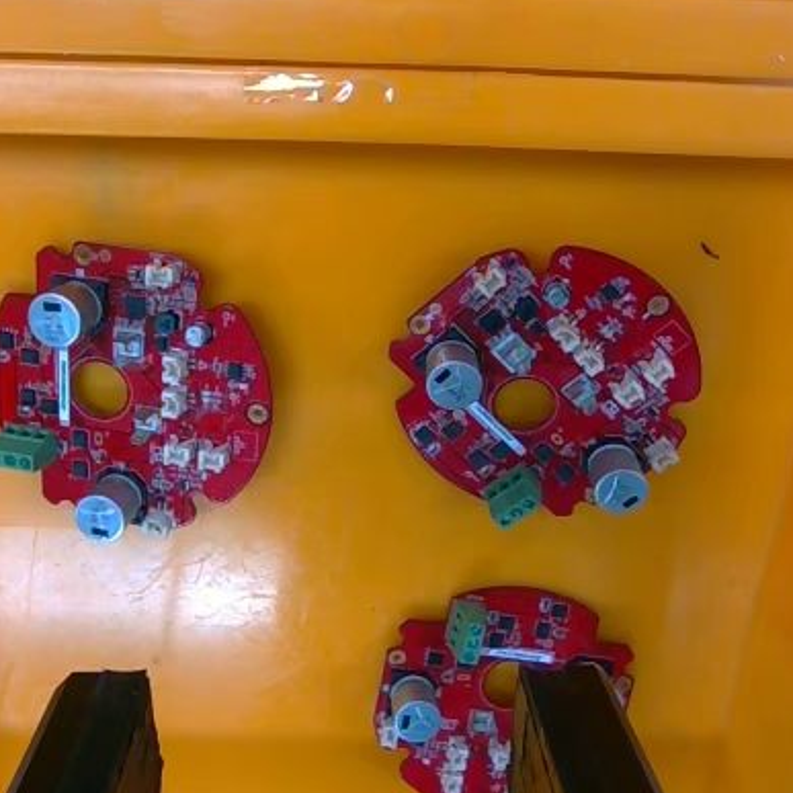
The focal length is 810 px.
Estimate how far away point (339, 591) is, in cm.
28.2
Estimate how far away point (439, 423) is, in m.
0.258
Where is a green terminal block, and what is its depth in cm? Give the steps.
Position in the image: (11, 445)
Opposite edges: (20, 471), (27, 426)
Span in the image = √((27 - 20)² + (471 - 426)²) = 46 px
Actual span ≈ 1.4 cm
Depth = focal length × actual span / span in the image = 810 × 1.4 / 46 = 24.7 cm
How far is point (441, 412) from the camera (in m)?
0.256
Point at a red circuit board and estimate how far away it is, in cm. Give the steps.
Position in the image: (615, 322)
Opposite edges: (412, 440), (682, 311)
Span in the image = √((682 - 412)² + (440 - 311)²) = 299 px
Actual span ≈ 9.1 cm
Depth = focal length × actual span / span in the image = 810 × 9.1 / 299 = 24.7 cm
